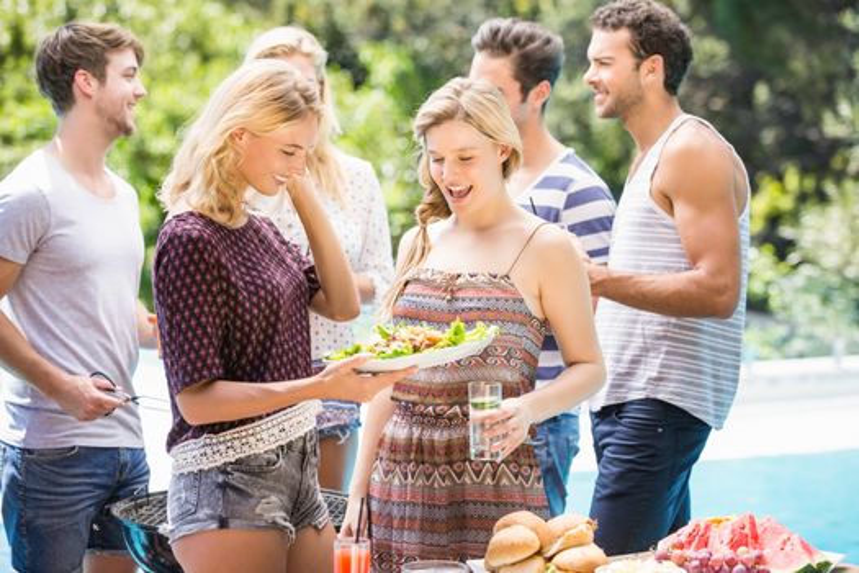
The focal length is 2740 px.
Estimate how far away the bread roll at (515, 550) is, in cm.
475.7
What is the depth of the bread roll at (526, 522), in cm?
486.9
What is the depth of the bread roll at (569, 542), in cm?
477.8
